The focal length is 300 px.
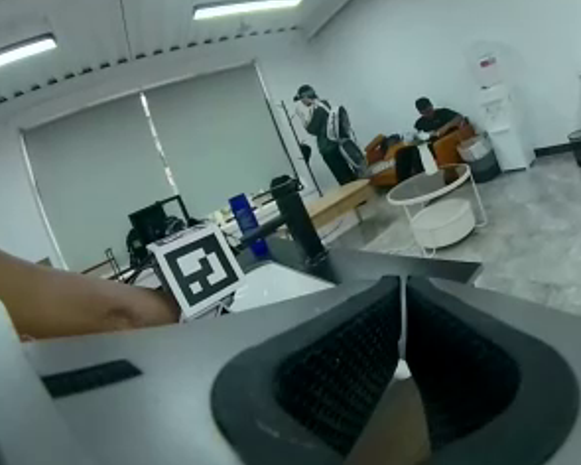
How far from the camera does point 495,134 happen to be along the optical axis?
2224mm

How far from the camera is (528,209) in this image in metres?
1.626

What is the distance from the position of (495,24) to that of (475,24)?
0.222 metres

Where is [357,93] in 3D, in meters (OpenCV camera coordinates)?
(0.917, -2.043, 4.058)

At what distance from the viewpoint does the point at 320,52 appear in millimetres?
4312

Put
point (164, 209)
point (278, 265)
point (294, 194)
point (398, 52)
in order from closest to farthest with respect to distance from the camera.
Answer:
point (294, 194) < point (278, 265) < point (398, 52) < point (164, 209)

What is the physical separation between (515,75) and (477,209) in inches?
57.07

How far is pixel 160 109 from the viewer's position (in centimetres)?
411.2

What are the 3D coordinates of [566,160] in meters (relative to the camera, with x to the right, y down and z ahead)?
(2.348, -0.469, 1.807)

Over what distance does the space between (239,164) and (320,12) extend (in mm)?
2630

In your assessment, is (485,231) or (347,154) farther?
(347,154)

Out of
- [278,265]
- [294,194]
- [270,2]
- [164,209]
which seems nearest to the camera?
[294,194]

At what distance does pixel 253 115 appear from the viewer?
459.0 cm

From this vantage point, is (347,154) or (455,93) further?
(347,154)

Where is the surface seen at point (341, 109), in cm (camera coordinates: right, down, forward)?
(57.3, -149.1, 344.5)

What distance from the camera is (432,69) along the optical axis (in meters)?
2.742

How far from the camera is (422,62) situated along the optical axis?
2.800 meters

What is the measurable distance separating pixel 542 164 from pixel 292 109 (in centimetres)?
375.5

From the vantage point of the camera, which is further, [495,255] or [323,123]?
[323,123]

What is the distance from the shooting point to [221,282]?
0.298 metres

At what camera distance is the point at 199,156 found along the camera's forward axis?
444.8cm

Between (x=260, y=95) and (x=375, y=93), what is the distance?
187.5cm

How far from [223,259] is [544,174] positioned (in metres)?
2.679
